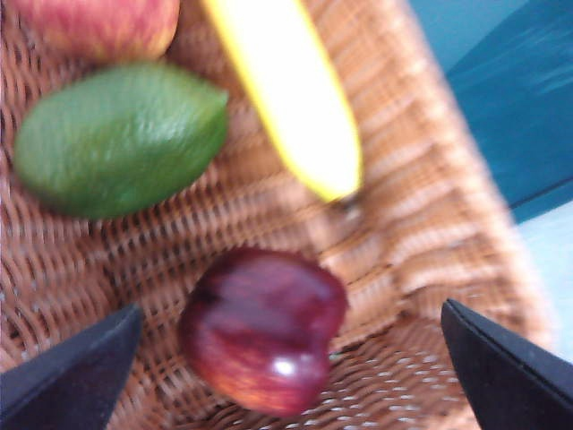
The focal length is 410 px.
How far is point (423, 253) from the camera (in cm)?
19.4
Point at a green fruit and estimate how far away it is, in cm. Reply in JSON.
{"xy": [124, 138], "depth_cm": 15.2}
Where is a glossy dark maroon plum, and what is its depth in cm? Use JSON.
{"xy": [263, 313], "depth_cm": 14.6}
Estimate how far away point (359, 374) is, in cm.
18.6
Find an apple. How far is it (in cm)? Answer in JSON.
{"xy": [96, 30], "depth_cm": 15.5}
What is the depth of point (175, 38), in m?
0.197
